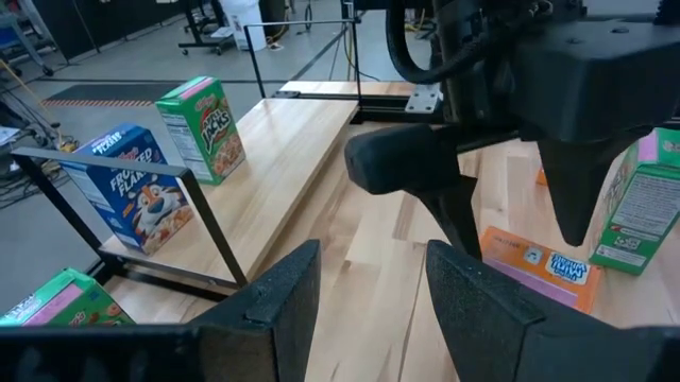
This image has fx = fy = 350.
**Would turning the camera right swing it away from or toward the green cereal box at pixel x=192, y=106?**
Away from

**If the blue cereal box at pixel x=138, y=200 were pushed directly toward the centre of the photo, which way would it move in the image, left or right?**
Right

